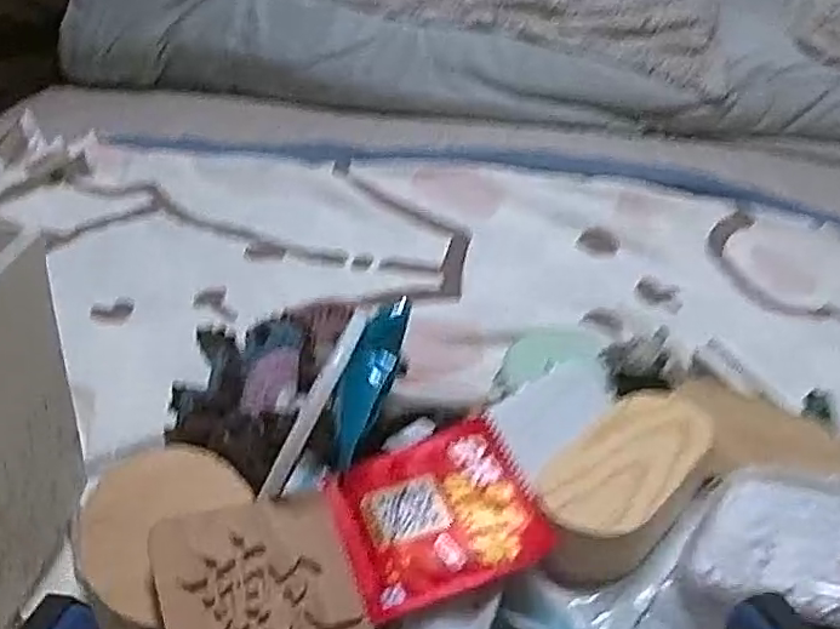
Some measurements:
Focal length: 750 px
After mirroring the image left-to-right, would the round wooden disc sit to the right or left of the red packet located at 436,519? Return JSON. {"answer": "right"}
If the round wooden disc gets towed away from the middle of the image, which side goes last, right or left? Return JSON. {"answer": "right"}
